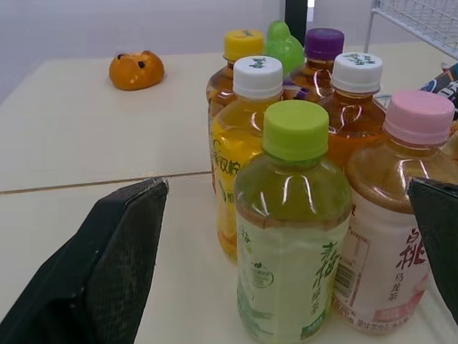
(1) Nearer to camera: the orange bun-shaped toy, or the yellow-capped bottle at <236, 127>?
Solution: The yellow-capped bottle
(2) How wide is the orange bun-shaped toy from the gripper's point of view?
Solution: 2.2 inches
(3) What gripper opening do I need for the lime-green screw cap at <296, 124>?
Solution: 1.1 inches
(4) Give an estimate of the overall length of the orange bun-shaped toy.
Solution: 3.3 inches
